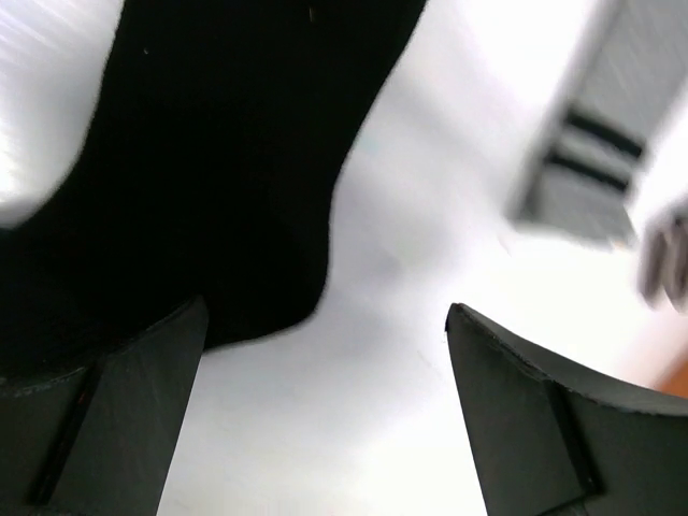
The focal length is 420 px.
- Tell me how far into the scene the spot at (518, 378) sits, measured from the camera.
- Approximately 3.5 in
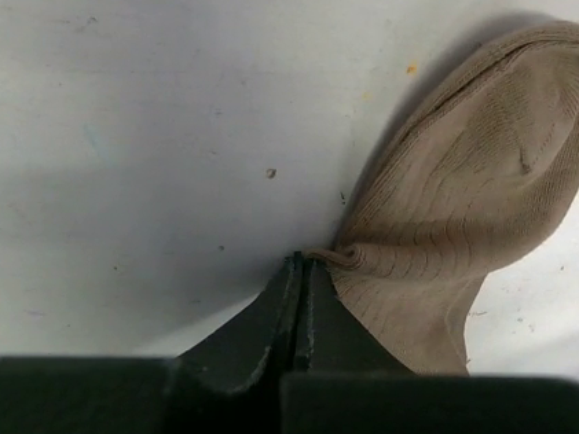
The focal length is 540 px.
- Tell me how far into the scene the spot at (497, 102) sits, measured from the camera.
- Approximately 5.8 in
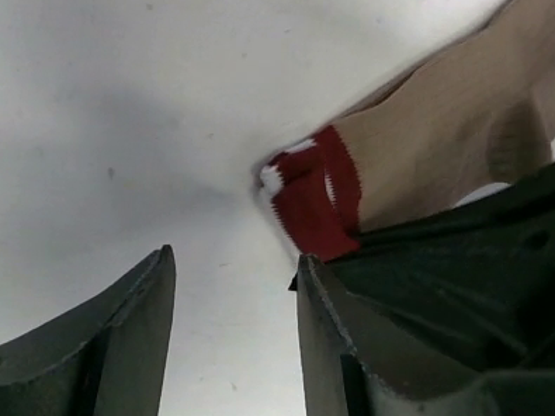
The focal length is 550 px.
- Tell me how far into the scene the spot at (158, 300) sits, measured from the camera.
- Approximately 4.7 in
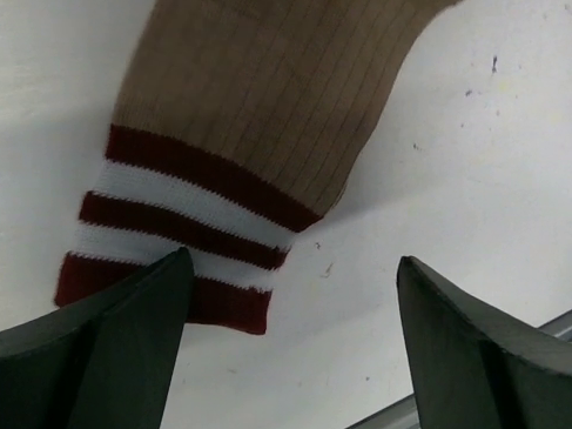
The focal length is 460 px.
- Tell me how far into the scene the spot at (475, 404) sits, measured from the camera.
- Approximately 3.1 in
